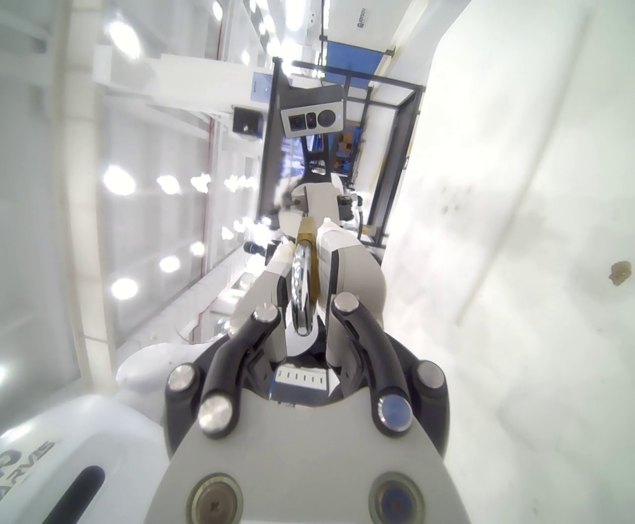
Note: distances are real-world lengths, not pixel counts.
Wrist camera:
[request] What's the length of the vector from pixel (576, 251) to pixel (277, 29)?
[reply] around 567.1 centimeters
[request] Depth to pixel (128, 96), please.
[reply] around 277.7 centimeters
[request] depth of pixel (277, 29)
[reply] around 410.5 centimeters
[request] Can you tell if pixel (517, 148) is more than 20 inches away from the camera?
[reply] no
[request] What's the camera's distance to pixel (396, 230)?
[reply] around 49.5 centimeters
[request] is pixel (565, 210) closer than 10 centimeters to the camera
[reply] no
